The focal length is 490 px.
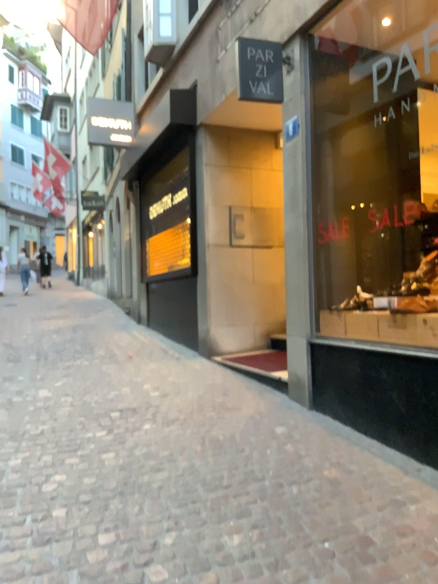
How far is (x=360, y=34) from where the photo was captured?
4164mm

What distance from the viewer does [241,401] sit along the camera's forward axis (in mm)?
4148

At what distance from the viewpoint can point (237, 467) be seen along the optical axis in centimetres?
289

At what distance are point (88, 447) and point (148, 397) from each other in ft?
3.51

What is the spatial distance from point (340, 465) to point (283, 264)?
189 centimetres

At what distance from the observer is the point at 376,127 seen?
14.2ft

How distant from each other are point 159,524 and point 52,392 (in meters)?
2.40

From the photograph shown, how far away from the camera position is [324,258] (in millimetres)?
4055

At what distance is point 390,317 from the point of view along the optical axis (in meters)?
3.33

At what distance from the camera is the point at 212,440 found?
10.9 feet

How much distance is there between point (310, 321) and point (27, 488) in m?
2.40

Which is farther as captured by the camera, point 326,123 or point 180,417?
point 326,123

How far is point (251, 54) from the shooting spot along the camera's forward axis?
4070mm

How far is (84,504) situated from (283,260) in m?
2.57

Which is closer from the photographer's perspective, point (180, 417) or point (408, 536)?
point (408, 536)

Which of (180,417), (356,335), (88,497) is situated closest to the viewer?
(88,497)

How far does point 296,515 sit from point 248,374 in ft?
8.61

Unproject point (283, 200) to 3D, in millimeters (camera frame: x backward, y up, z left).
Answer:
(-4164, 720, -550)

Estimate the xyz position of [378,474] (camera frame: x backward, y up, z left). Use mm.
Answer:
(-2775, -1067, -908)

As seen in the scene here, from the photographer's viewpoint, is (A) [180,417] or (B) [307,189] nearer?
(A) [180,417]

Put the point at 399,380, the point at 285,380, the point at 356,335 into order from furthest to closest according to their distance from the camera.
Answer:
the point at 285,380
the point at 356,335
the point at 399,380

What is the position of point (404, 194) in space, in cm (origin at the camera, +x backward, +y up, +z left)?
(-444, 83, -168)

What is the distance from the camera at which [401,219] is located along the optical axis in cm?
441
